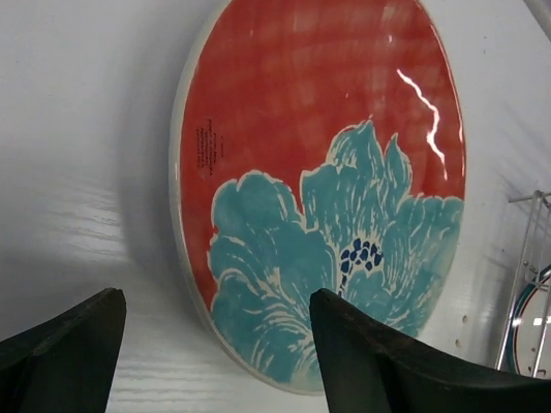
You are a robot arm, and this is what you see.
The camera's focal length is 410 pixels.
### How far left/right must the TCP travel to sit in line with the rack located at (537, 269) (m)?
right: 0.29 m

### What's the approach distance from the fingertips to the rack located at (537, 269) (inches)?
6 in

